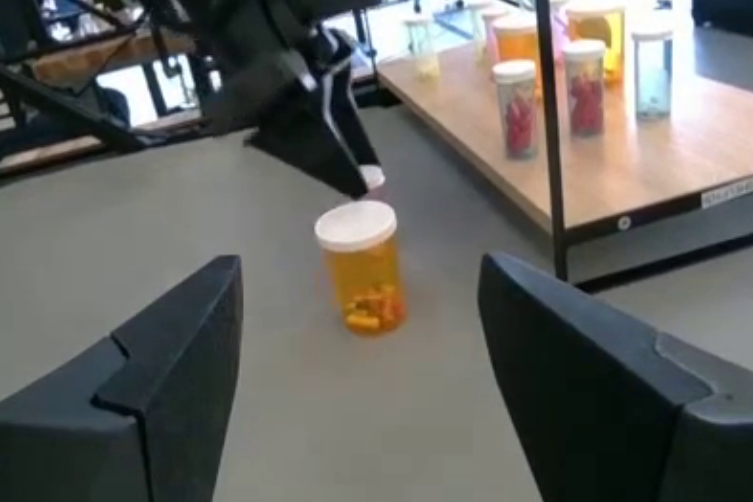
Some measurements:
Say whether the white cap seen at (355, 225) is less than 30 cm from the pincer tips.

Yes

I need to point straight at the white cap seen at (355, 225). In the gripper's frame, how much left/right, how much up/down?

Right: 1.3 cm, down: 8.4 cm

